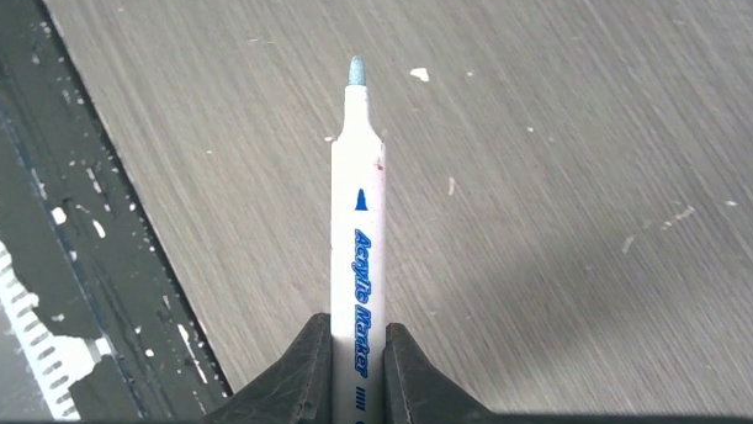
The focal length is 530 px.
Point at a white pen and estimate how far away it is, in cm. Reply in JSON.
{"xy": [359, 250], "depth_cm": 11.5}
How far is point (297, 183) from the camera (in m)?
0.315
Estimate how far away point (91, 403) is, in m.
0.353
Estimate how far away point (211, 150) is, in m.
0.329
